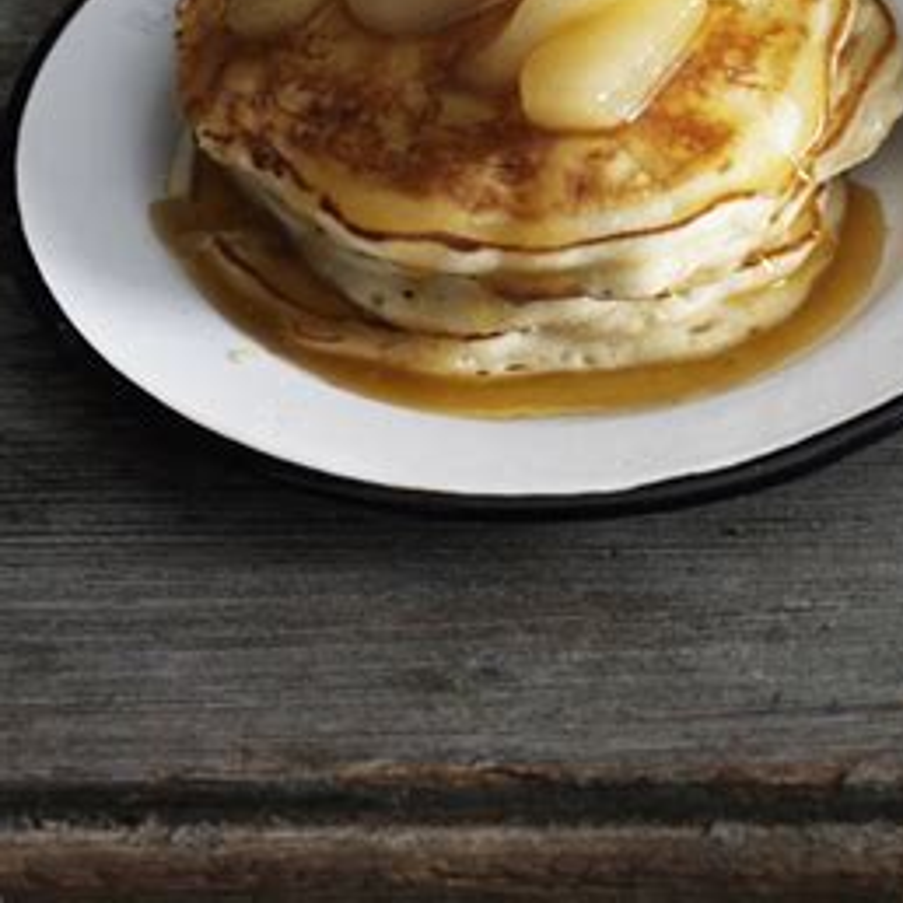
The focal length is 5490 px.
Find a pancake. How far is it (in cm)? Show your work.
Pixel: (516, 187)
Opposite edges: (222, 166), (887, 131)
Apparent size = sqrt((887 - 222)^2 + (166 - 131)^2) = 666 px
Actual size: about 12.1 cm
Distance from the camera = focal length * actual size / apparent size = 5490 * 12.1 / 666 = 99.7 cm
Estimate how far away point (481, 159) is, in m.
0.99
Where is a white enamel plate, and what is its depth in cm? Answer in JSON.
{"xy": [771, 425], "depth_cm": 97.0}
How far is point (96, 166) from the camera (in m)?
1.03
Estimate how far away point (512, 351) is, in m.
0.99
